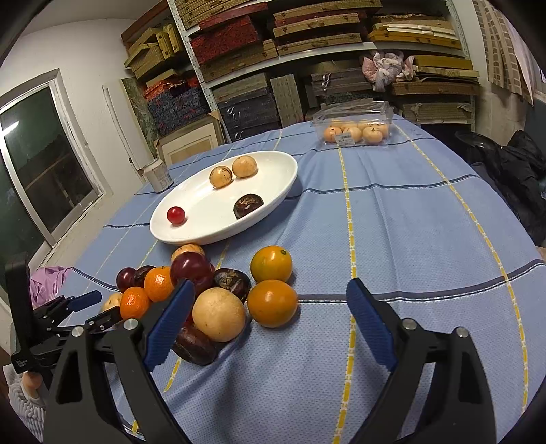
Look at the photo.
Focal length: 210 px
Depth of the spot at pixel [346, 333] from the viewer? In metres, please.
0.137 m
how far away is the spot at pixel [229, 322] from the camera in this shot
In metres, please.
0.146 m
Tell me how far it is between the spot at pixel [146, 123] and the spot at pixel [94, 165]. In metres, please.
0.603 m
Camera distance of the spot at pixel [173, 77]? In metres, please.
1.326 m
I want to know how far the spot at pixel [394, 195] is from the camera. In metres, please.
0.234 m
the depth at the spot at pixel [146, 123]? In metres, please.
1.424 m
